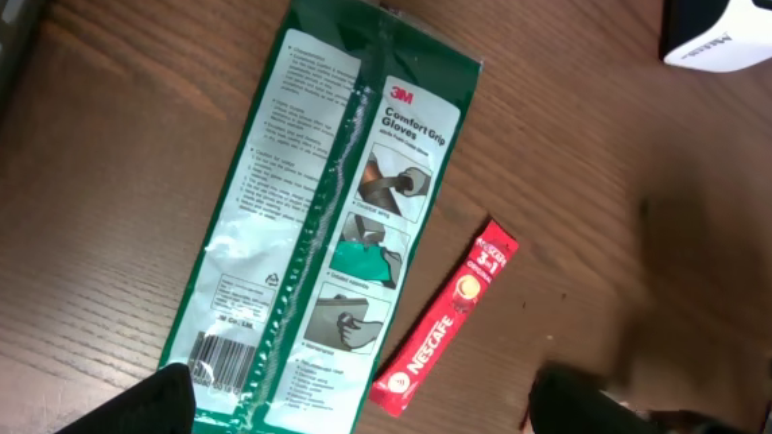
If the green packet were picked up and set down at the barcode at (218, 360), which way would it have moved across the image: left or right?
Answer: Left
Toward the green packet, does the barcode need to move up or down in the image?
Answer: Up
